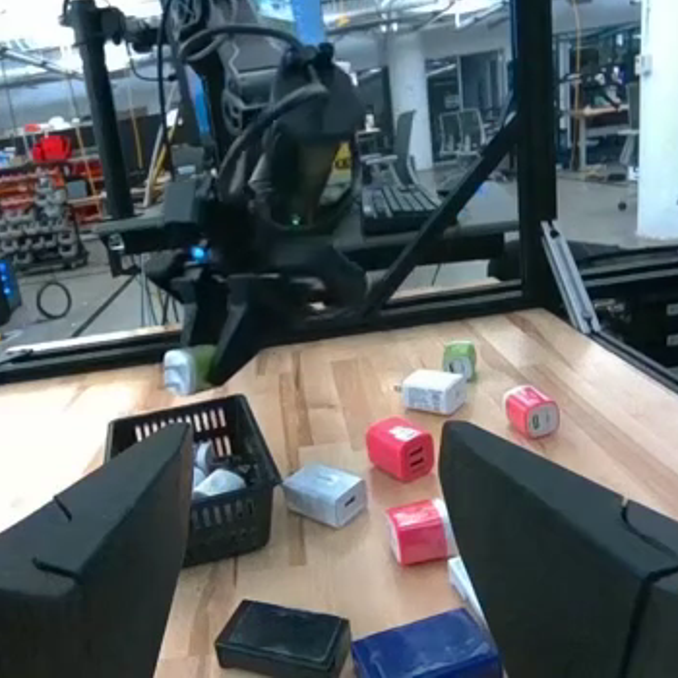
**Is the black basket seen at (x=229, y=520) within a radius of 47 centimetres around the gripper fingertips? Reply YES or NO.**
YES

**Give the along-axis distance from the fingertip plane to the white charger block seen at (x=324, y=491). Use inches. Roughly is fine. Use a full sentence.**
To be level with the white charger block seen at (x=324, y=491), the gripper must still advance 10 inches.

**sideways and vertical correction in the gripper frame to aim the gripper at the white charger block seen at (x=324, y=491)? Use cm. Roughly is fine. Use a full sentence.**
The sideways and vertical offset from the gripper's axis to the white charger block seen at (x=324, y=491) is 3 centimetres to the right and 19 centimetres down.

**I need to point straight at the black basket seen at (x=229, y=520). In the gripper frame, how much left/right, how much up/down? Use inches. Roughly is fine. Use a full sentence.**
The alignment correction needed for the black basket seen at (x=229, y=520) in the gripper frame is 1 inch to the left and 7 inches down.

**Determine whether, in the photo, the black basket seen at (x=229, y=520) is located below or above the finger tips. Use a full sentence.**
In the photo, the black basket seen at (x=229, y=520) is below the finger tips.

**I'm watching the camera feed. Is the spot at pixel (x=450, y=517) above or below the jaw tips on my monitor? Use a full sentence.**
The spot at pixel (x=450, y=517) appears below the jaw tips in the frame.

